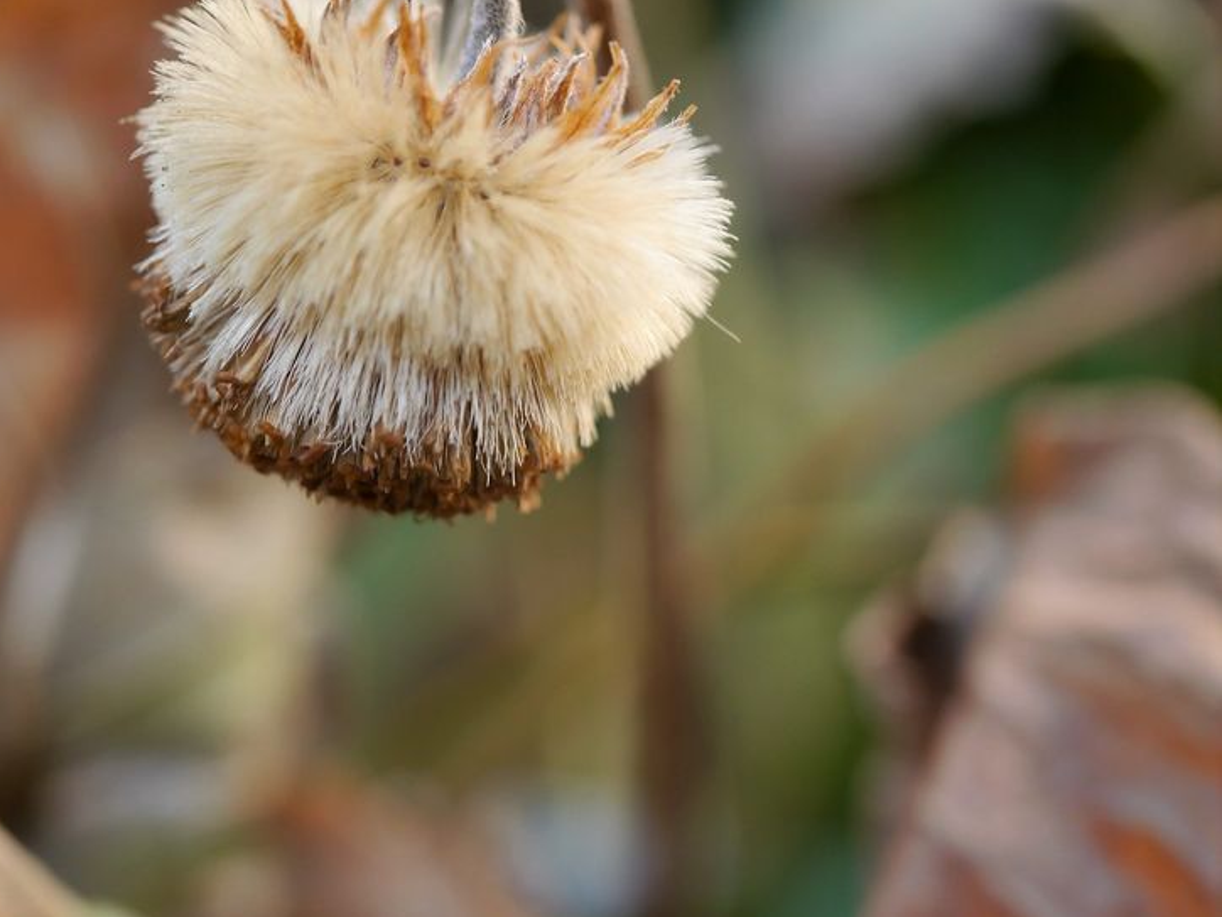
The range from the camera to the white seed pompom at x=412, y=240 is 12.6 centimeters.
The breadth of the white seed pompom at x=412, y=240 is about 2.3 centimeters.
